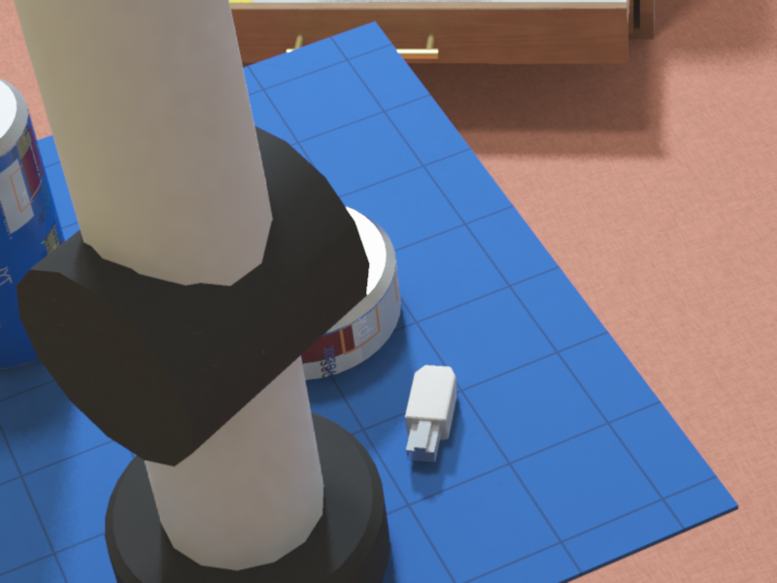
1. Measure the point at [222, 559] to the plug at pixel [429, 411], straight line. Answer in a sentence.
The direct distance between the point at [222, 559] and the plug at pixel [429, 411] works out to 0.123 metres.
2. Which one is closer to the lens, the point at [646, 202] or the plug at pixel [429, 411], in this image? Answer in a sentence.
Comparing the point at [646, 202] with the plug at pixel [429, 411], the nearer to the camera is the plug at pixel [429, 411].
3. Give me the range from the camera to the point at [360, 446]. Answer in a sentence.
The image puts the point at [360, 446] at a depth of 0.830 metres.
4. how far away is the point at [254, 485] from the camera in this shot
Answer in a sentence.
The image puts the point at [254, 485] at a depth of 0.757 metres.
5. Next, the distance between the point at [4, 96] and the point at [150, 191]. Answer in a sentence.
The actual distance between the point at [4, 96] and the point at [150, 191] is close to 0.231 metres.
